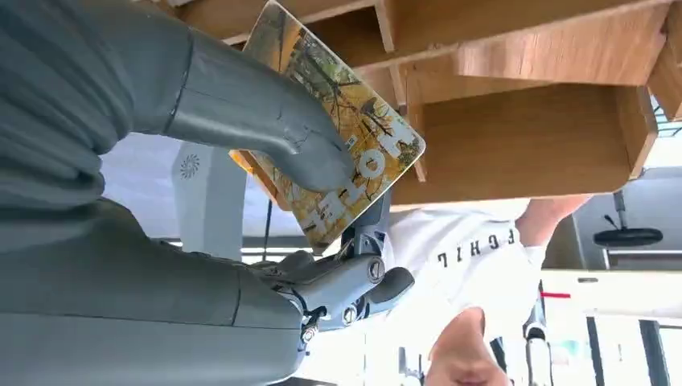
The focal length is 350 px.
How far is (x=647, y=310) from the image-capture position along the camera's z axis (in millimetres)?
2032

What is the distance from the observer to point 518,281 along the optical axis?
792 millimetres

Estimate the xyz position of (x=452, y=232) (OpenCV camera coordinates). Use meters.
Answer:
(0.242, 0.081, 0.759)

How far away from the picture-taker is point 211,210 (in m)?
1.200

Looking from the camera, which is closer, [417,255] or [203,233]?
[417,255]

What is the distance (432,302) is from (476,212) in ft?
0.725

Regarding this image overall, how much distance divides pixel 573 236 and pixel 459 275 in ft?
6.128

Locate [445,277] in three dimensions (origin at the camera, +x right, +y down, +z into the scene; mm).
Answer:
(222, 176, 747)

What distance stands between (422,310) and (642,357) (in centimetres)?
446.2

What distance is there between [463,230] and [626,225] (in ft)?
6.909

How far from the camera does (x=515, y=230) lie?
807 mm

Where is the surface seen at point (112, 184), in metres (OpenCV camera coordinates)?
(-2.282, -0.104, 3.447)

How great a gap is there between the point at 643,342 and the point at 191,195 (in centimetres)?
475.5

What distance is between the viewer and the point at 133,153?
2596 mm

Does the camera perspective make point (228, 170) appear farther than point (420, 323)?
Yes

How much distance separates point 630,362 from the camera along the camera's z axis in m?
3.698

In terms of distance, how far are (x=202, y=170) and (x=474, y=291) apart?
96.3cm

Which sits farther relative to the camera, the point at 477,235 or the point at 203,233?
the point at 203,233

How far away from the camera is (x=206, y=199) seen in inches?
46.77

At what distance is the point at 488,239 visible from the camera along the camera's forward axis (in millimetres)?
779

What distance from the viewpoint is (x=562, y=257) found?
2.143 meters
